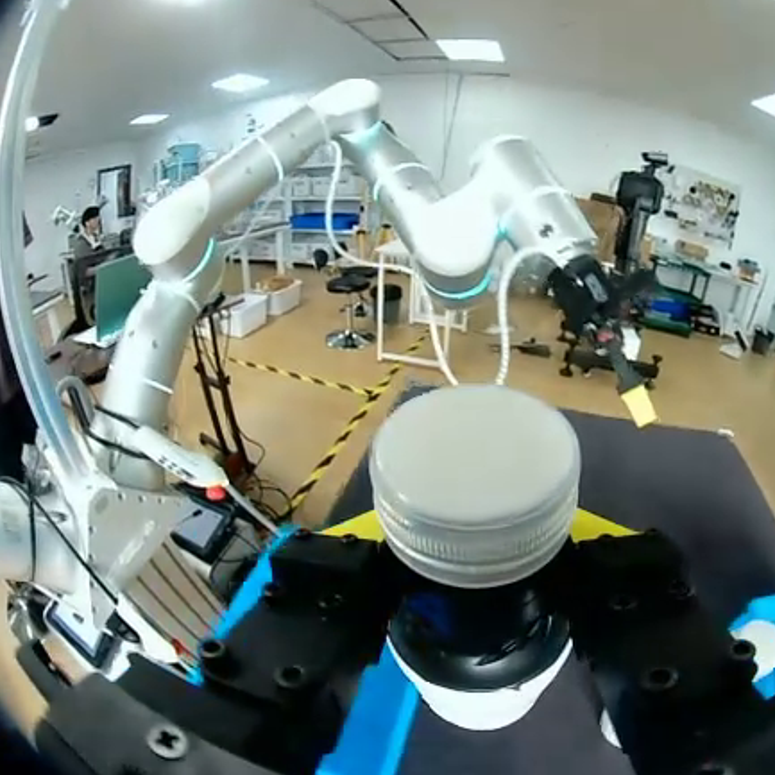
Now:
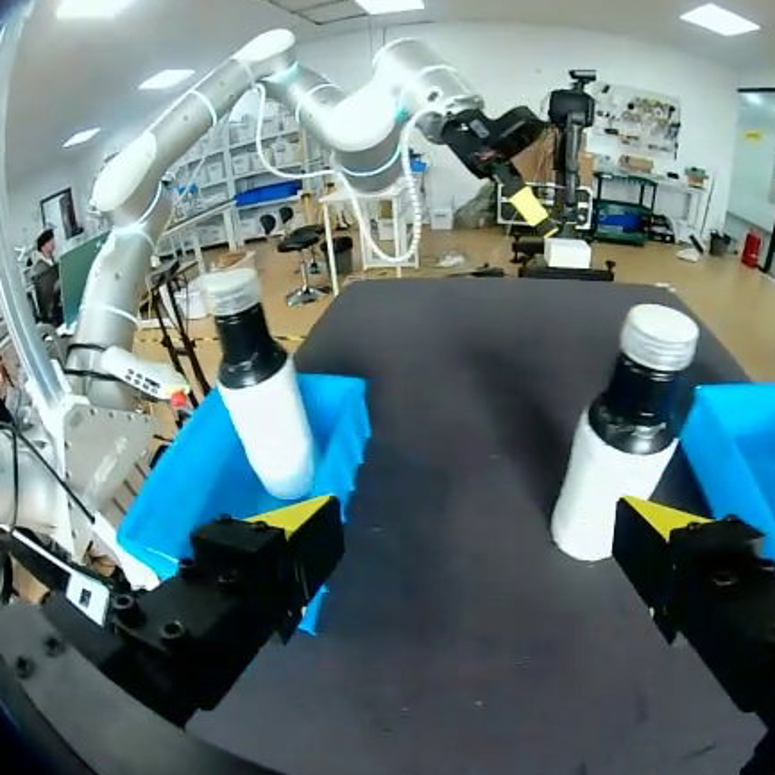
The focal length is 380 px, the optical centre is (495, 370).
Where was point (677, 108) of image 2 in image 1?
[737, 196]
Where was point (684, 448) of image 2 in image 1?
hidden
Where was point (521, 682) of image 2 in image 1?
out of view
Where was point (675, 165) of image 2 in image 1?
[729, 255]
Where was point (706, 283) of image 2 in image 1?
[744, 383]
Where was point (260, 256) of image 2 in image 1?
[306, 286]
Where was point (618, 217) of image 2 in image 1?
[667, 304]
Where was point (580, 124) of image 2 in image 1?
[647, 211]
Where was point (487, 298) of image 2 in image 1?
hidden
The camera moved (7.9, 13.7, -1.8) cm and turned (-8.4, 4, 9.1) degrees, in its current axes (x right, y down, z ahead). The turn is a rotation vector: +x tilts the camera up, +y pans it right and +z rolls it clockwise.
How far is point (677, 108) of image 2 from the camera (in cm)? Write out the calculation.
Same point in image 1: (737, 196)
Lens distortion: too large to triangulate
Depth ≈ 338.4 cm
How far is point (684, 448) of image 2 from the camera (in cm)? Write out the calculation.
Same point in image 1: hidden, so can't triangulate
Depth ≈ 37.1 cm
